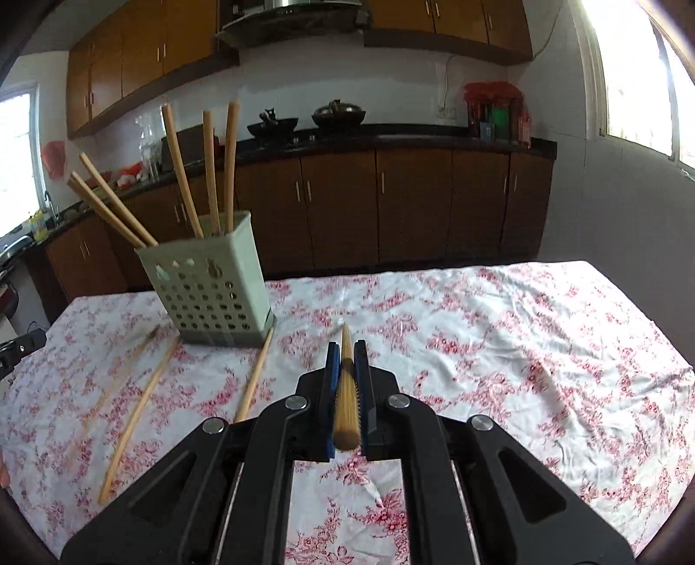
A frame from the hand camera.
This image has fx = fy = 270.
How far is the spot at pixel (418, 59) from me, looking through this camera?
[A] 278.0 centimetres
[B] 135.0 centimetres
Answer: [B] 135.0 centimetres
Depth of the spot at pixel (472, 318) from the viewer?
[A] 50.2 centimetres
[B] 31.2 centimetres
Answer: [B] 31.2 centimetres
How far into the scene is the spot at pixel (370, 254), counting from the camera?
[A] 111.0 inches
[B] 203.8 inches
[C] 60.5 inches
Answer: [C] 60.5 inches
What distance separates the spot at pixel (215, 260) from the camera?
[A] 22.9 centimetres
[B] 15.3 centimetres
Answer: [A] 22.9 centimetres
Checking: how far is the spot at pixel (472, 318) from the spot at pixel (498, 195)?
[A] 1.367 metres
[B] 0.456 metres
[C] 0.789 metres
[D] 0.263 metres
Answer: [A] 1.367 metres
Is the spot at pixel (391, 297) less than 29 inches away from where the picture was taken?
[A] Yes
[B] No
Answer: [A] Yes
